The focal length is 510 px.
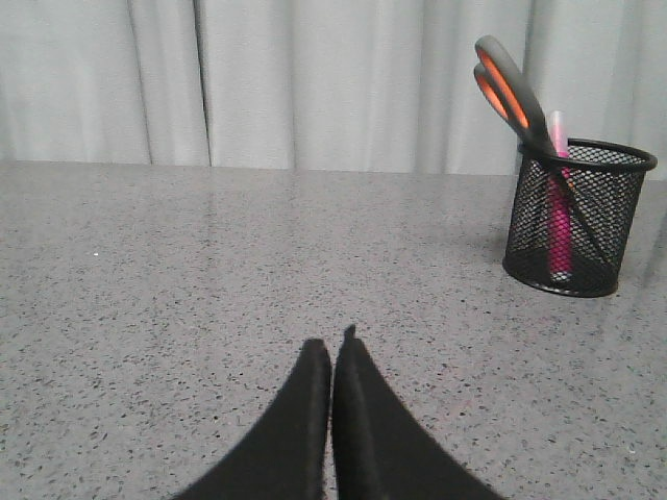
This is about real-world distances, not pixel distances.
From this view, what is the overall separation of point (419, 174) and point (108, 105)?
0.380 meters

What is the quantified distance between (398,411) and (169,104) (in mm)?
582

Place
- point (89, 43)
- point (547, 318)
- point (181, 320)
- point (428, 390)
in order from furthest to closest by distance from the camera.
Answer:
point (89, 43) → point (547, 318) → point (181, 320) → point (428, 390)

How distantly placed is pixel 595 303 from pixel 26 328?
0.360m

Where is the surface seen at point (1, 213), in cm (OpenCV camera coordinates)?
(-29.8, -1.5, 46.5)

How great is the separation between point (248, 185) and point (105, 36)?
0.220 metres

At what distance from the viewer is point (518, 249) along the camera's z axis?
38.3 centimetres

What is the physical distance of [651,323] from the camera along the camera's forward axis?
334 mm

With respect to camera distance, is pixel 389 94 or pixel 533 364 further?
pixel 389 94

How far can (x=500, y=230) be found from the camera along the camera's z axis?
481mm

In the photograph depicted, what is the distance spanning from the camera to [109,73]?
57.8 cm

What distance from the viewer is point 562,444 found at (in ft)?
0.760

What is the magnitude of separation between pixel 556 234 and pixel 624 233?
0.154ft

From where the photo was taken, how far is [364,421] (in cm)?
7.9

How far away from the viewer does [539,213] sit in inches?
14.20

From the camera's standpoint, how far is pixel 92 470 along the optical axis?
0.207 meters

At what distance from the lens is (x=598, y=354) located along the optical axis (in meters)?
0.298

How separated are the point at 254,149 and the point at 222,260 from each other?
0.883 feet

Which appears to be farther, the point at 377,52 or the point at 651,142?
the point at 651,142

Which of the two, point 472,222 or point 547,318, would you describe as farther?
point 472,222

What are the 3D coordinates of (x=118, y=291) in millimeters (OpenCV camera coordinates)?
(-143, 41, 342)

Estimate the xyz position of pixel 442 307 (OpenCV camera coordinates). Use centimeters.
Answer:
(7.1, 5.2, 34.0)

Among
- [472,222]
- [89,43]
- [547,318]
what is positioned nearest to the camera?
[547,318]
